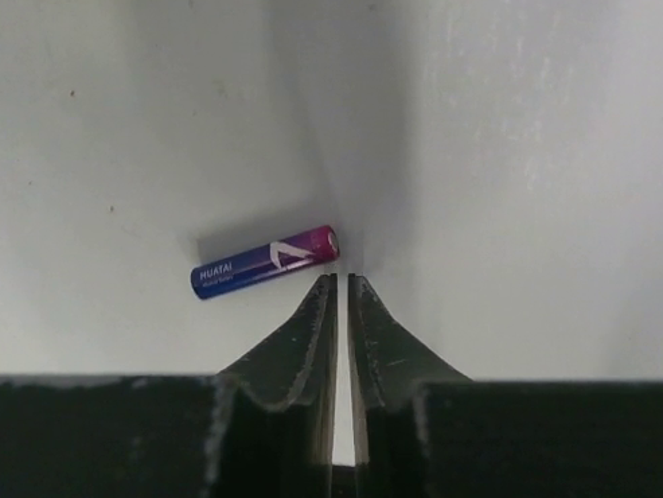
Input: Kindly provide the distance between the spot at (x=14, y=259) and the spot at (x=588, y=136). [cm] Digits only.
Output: 17.4
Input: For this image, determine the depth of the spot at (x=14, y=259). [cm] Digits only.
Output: 17.0
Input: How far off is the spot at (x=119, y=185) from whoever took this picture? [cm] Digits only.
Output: 15.2
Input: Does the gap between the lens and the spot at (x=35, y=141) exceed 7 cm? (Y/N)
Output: Y
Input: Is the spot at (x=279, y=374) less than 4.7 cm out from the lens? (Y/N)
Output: N
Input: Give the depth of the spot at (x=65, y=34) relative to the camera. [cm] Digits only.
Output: 13.3
